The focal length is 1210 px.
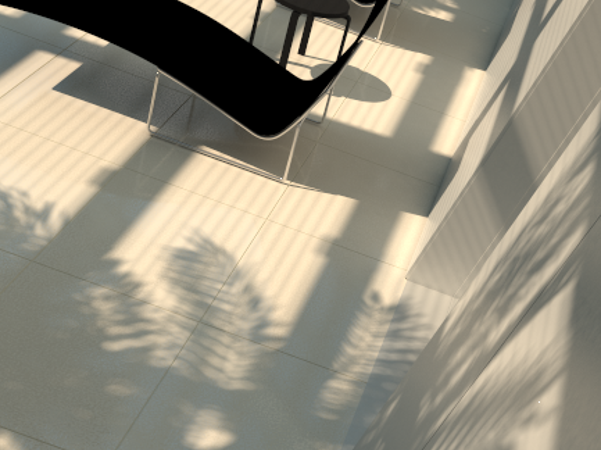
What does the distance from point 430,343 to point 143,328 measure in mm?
1716

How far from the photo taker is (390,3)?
10.1 meters

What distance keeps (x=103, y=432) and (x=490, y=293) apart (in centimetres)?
188

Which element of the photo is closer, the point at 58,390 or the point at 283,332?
the point at 58,390

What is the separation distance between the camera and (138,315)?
5549mm

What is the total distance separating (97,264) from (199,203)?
909mm

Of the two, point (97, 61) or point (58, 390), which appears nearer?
point (58, 390)

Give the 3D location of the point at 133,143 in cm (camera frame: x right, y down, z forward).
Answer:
(-92, -43, 697)

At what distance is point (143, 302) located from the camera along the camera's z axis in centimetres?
567

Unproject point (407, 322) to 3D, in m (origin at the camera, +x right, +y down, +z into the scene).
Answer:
(0.54, 0.49, 6.08)

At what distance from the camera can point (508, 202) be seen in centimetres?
611

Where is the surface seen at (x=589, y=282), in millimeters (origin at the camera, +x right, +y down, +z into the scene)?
(618, 121, 2574)

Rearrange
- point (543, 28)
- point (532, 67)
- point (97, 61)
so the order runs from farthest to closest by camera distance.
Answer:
point (97, 61), point (543, 28), point (532, 67)

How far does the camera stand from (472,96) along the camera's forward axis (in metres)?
8.95

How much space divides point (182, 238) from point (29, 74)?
5.76 feet

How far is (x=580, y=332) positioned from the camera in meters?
2.40

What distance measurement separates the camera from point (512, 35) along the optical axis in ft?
29.1

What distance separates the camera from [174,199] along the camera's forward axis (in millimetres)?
6552

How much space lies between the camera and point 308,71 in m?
8.53

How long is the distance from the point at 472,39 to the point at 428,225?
11.7 feet

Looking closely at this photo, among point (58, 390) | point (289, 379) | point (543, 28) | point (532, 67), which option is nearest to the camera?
point (58, 390)

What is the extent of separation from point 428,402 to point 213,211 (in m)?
3.12
